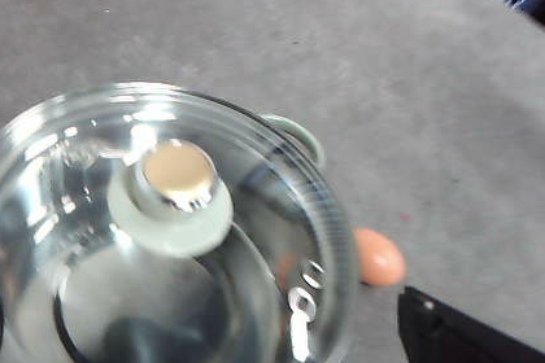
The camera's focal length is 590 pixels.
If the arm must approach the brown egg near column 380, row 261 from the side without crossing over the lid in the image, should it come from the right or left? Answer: Right
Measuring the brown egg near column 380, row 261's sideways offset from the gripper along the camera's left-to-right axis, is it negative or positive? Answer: Positive
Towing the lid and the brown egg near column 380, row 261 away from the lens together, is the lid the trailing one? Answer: Yes
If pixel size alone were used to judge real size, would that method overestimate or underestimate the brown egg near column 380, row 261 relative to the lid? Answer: Underestimate
